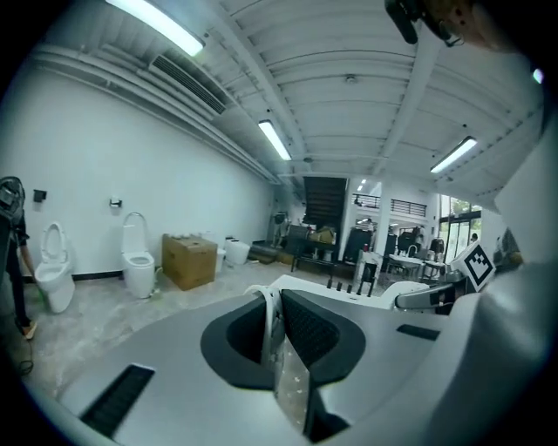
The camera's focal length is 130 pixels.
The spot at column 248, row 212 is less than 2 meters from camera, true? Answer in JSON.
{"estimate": false}

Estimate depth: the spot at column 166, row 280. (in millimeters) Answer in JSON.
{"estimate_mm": 1646}

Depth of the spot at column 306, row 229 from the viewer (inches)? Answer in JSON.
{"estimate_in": 152.3}

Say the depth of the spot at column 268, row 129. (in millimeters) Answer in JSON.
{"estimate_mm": 1902}

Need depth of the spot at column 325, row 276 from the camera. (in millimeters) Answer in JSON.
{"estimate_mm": 3243}

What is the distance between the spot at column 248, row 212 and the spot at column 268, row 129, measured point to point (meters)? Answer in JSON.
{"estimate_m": 2.721}

